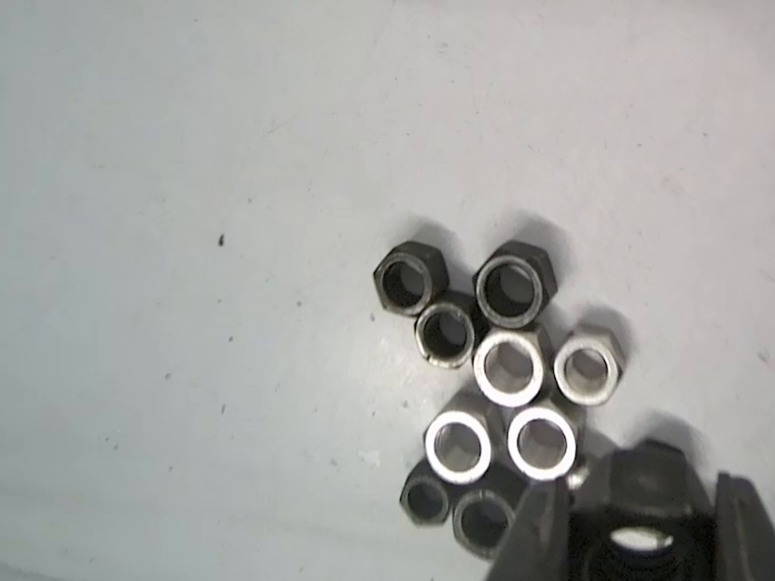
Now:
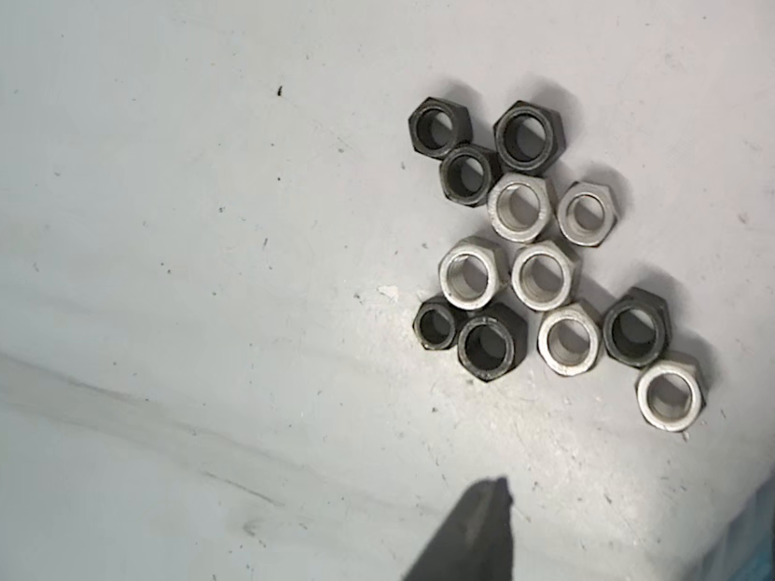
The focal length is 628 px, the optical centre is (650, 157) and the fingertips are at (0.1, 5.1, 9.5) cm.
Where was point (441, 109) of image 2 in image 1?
[410, 260]
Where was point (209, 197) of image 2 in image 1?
[152, 363]
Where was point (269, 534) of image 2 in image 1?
out of view
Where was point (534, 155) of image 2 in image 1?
[522, 305]
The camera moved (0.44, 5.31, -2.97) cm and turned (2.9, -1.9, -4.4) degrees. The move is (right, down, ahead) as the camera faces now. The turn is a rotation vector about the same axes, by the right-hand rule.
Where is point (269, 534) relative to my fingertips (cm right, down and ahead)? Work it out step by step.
Same point in image 1: out of view, so can't triangulate
Depth by eye ~ 26.2 cm
Right of the camera ~ -15.9 cm
Down from the camera ~ 14.7 cm
Offset = (right, down, depth) - fingertips = (-15.9, 14.7, 26.2) - (0.1, 5.1, 9.5) = (-16.0, 9.6, 16.7) cm
Between the fingers? no
